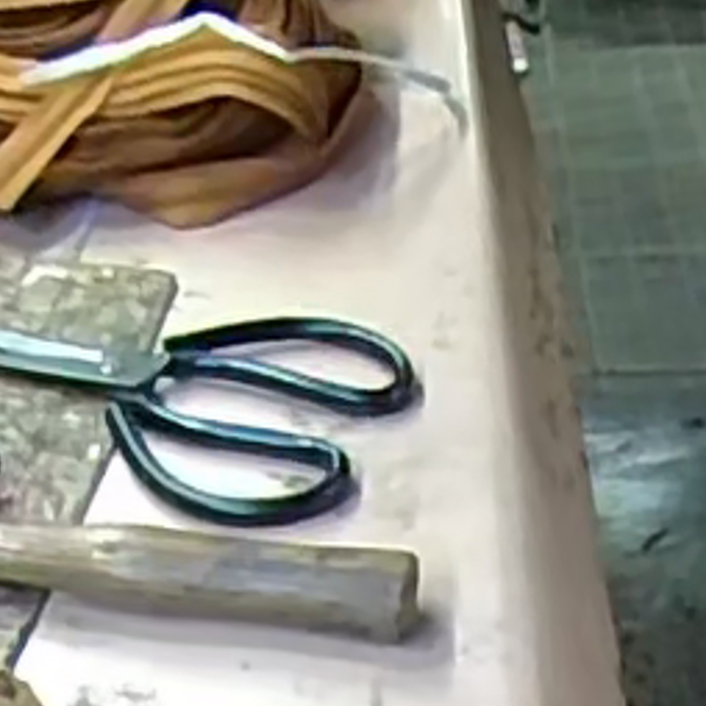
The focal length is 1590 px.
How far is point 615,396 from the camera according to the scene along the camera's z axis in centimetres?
197.6

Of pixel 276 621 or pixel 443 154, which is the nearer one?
pixel 276 621

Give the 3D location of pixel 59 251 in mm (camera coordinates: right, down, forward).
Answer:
(-139, -48, 758)

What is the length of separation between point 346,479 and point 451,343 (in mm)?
108

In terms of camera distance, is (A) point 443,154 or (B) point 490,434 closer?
(B) point 490,434

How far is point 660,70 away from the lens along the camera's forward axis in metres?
2.787

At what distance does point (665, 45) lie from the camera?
112.55 inches

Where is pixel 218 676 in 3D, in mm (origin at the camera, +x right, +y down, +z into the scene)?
(-45, 110, 532)

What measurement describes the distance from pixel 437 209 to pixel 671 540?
981 mm

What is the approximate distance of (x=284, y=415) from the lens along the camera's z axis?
25.32 inches

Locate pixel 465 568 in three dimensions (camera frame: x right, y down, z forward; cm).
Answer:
(4.0, 7.7, 57.1)

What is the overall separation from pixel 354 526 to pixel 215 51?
0.272 meters

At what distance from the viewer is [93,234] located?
0.762 m

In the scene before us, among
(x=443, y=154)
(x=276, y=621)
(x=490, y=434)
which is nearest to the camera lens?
(x=276, y=621)

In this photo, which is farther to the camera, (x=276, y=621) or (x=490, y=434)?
(x=490, y=434)

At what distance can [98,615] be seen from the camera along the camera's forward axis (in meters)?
0.556

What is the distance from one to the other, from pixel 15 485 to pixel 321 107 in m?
0.257

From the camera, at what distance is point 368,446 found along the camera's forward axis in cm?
62.6

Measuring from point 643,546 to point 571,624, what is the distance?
3.795ft

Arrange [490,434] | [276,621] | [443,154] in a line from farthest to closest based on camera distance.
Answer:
[443,154] > [490,434] > [276,621]

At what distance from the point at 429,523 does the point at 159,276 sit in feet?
0.673

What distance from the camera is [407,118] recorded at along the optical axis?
2.763ft

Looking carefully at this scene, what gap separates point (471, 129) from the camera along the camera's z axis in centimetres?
84.6
